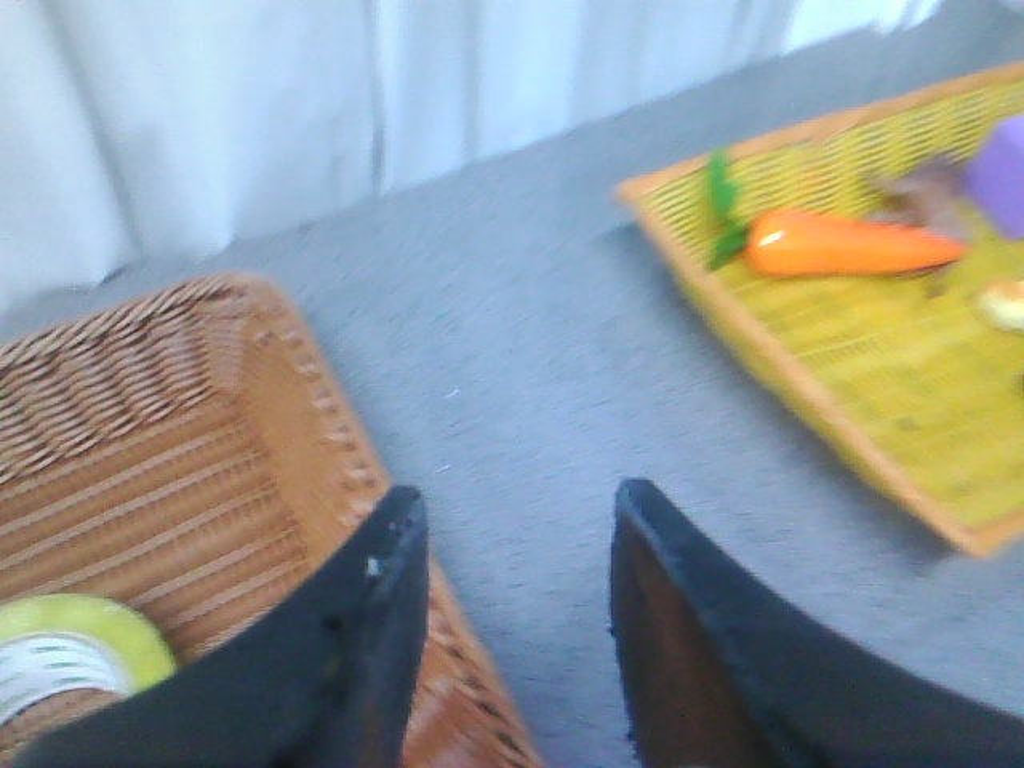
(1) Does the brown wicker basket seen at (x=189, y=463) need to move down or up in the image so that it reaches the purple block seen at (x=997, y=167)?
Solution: up
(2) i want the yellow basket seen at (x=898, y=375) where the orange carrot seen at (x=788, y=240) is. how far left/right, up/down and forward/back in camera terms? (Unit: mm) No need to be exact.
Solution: left: 59mm, then up: 82mm, then forward: 16mm
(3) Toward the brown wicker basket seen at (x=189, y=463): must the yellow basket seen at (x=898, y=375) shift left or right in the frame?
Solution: left
